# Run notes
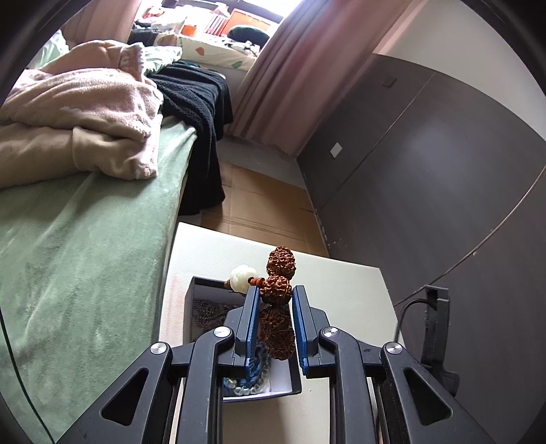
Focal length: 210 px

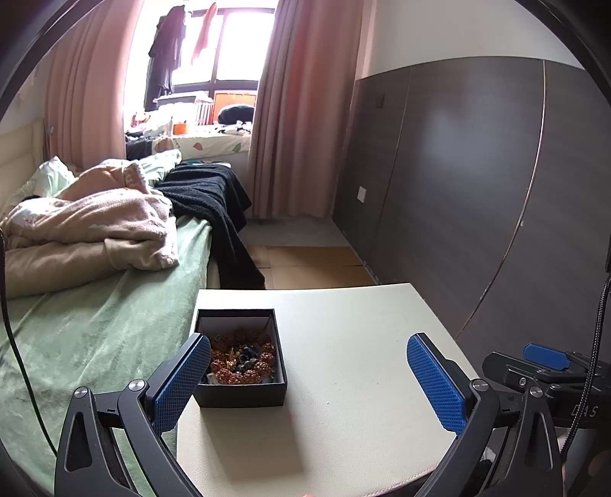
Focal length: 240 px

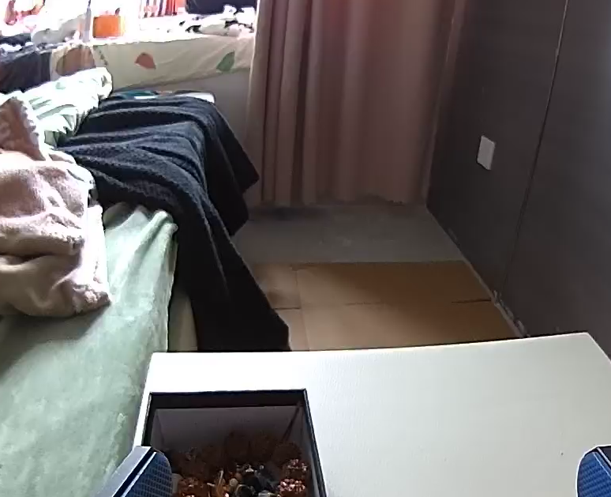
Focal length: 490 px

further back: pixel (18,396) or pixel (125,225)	Pixel (125,225)
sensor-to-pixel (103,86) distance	1388 millimeters
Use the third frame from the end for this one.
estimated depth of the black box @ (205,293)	202 millimeters
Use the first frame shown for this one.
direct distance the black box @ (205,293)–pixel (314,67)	1513 millimeters
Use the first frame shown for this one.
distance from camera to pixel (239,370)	65 millimeters
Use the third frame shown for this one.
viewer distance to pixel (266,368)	403 millimeters
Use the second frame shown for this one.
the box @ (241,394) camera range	212 millimeters
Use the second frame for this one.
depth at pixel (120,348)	250 millimeters
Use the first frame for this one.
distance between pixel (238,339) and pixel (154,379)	37 millimeters
